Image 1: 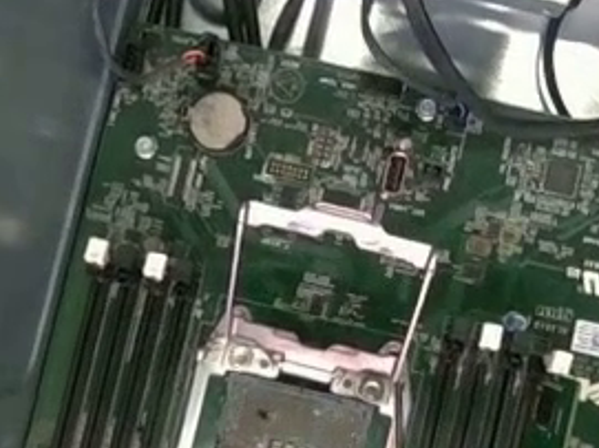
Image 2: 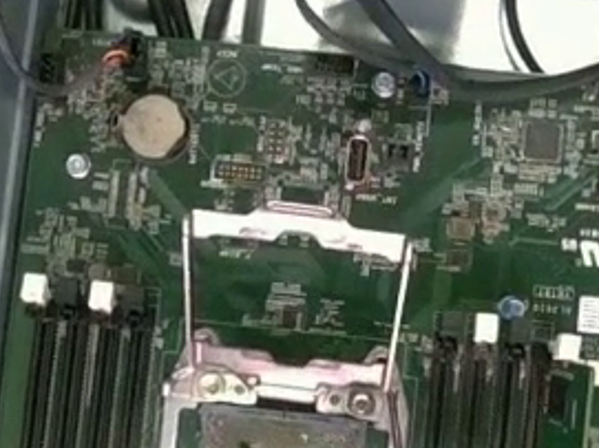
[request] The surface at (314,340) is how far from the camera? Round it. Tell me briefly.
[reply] Its depth is about 27 cm.
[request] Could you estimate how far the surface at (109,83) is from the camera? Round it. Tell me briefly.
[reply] 28 cm, roughly.
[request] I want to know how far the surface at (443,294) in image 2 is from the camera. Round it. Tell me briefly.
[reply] Around 27 cm.
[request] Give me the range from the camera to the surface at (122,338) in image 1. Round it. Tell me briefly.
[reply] About 31 cm.
